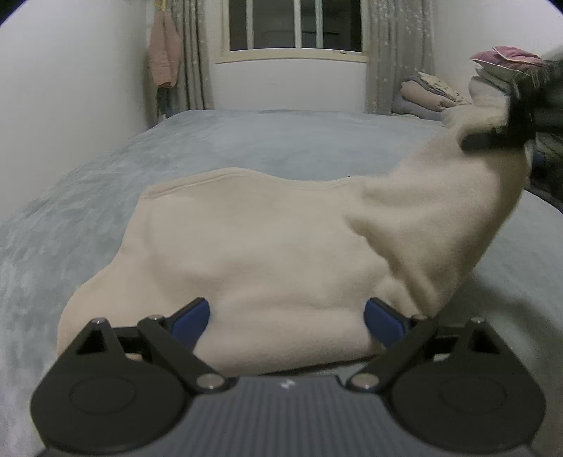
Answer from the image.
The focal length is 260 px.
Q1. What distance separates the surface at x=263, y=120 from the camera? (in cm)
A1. 89.6 cm

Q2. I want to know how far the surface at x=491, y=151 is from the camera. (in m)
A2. 0.117 m

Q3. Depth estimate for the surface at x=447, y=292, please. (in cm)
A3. 14.9 cm

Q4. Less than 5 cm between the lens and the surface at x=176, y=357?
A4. no

